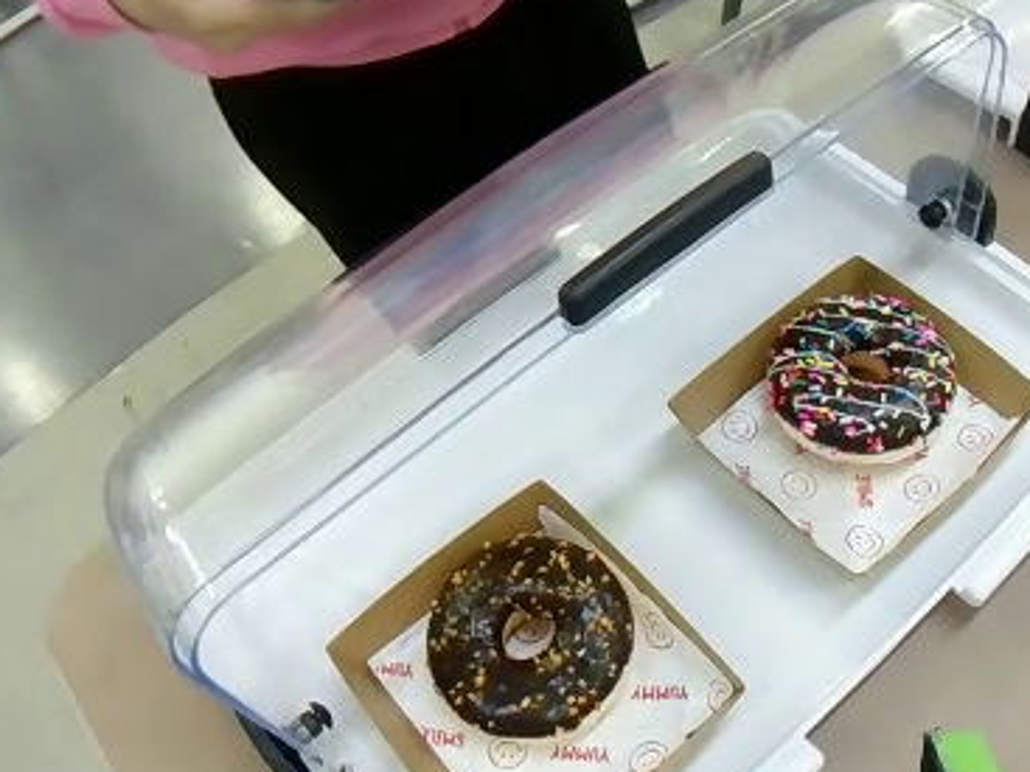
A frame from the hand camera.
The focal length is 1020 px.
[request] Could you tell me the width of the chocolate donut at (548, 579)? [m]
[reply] About 0.092 metres
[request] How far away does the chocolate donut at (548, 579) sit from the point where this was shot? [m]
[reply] About 0.441 metres
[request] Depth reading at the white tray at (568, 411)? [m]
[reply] About 0.528 metres
